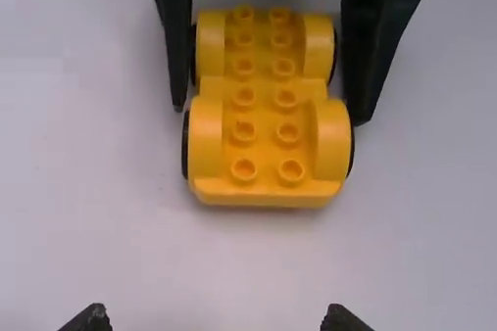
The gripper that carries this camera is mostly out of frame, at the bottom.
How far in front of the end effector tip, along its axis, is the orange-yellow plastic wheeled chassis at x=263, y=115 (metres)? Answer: 0.068 metres.
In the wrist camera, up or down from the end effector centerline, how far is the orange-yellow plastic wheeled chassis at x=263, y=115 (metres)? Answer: Up: 0.035 metres.
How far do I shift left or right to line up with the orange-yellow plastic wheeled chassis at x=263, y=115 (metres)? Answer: Right: 0.018 metres.
